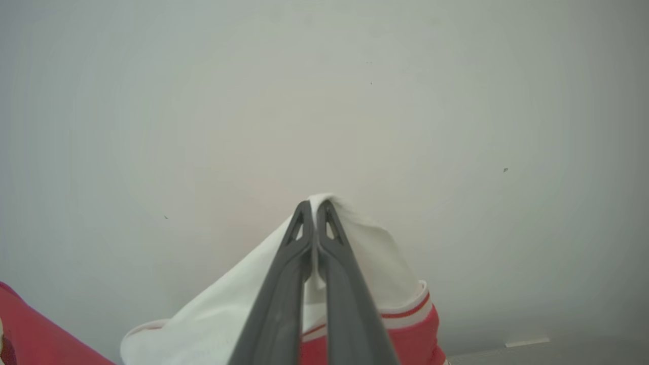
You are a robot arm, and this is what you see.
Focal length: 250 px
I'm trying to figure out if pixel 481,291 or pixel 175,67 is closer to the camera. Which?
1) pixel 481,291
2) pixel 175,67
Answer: 2) pixel 175,67
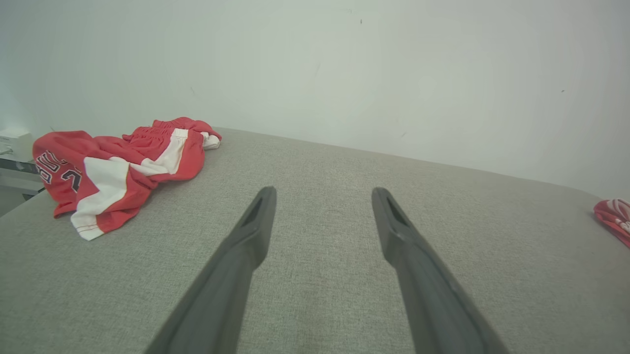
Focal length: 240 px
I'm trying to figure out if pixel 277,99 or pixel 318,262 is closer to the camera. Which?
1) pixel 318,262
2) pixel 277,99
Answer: 1) pixel 318,262
